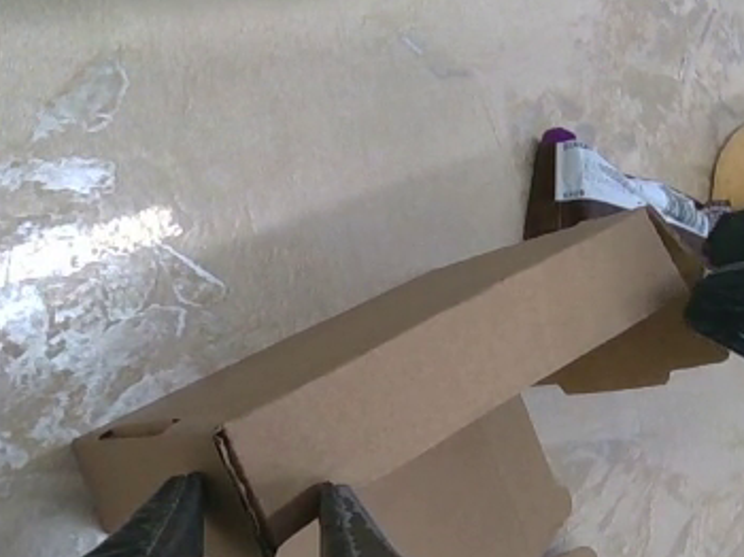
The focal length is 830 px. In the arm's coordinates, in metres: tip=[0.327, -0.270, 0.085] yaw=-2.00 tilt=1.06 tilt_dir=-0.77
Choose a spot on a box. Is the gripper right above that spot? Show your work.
Box: pixel (392, 398)
Spot straight below the gripper: (259, 498)
Gap right in the image ≈ 0.025 m
Gap up in the image ≈ 0.018 m
Image right, in the arm's axes = (cos(yaw), sin(yaw)) = (cos(-2.00), sin(-2.00)) = (-0.416, -0.909)
Image up, in the arm's axes = (-sin(yaw), cos(yaw)) = (0.909, -0.416)
Move = gap right × image right + gap up × image up = 0.025 × (-0.416, -0.909) + 0.018 × (0.909, -0.416) = (0.006, -0.030) m
New position = tip + move = (0.327, -0.270) + (0.006, -0.030) = (0.333, -0.300) m
Length of the move = √(0.006² + (-0.030)²) = 0.031 m
Lined up (within 0.02 m)? 0.031 ≥ 0.02, so no
